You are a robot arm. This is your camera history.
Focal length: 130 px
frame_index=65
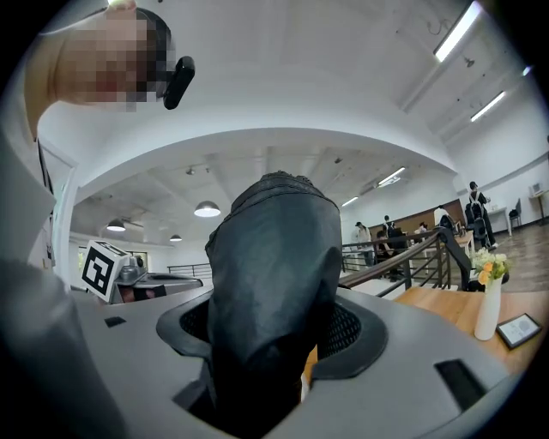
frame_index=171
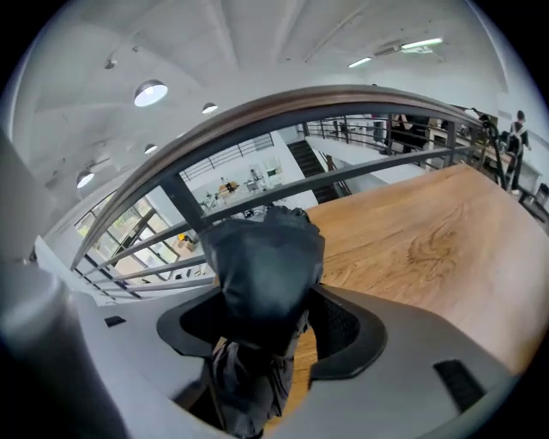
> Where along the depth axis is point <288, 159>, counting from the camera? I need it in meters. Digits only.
3.50
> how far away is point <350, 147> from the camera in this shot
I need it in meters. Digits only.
2.82
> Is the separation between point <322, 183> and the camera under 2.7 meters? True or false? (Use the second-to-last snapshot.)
False.
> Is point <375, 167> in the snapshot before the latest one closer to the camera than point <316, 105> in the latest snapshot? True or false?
False.
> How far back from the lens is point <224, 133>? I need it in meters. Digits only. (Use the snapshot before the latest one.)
0.87
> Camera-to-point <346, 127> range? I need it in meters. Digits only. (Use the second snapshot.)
2.71
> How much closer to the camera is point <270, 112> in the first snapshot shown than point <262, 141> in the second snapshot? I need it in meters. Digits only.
4.68
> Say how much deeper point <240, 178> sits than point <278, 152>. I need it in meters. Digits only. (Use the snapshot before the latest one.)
1.03
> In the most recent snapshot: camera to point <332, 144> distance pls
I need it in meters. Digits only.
3.51
